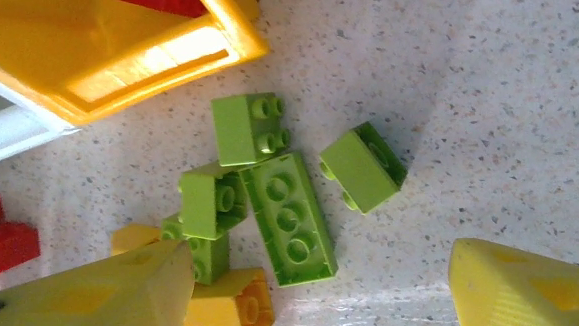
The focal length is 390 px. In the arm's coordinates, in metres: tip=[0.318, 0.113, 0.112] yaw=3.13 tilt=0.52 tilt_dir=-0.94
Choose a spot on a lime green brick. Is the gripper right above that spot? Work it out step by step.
Lime green brick: at (360, 160)
Where the gripper would land: (375, 191)
Gap right in the picture ≈ -0.006 m
Gap up in the picture ≈ 0.012 m
Picture right, in the arm's axes = (cos(yaw), sin(yaw)) = (cos(3.13), sin(3.13)) = (-1.000, 0.012)
Picture up, in the arm's axes = (-sin(yaw), cos(yaw)) = (-0.012, -1.000)
Move = gap right × picture right + gap up × picture up = -0.006 × (-1.000, 0.012) + 0.012 × (-0.012, -1.000) = (0.006, -0.012) m
Goal = tip + move = (0.318, 0.113) + (0.006, -0.012) = (0.324, 0.101) m
Length of the move = √(0.006² + (-0.012)²) = 0.013 m
Lined up (within 0.02 m)? 0.013 < 0.02, so yes
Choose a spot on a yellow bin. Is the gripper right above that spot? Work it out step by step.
Yellow bin: at (87, 54)
Where the gripper would land: (375, 191)
Gap right in the picture ≈ -0.162 m
Gap up in the picture ≈ 0.063 m
Picture right, in the arm's axes = (cos(yaw), sin(yaw)) = (cos(3.13), sin(3.13)) = (-1.000, 0.012)
Picture up, in the arm's axes = (-sin(yaw), cos(yaw)) = (-0.012, -1.000)
Move = gap right × picture right + gap up × picture up = -0.162 × (-1.000, 0.012) + 0.063 × (-0.012, -1.000) = (0.161, -0.065) m
Goal = tip + move = (0.318, 0.113) + (0.161, -0.065) = (0.479, 0.048) m
Length of the move = √(0.161² + (-0.065)²) = 0.174 m
Lined up (within 0.02 m)? 0.174 ≥ 0.02, so no
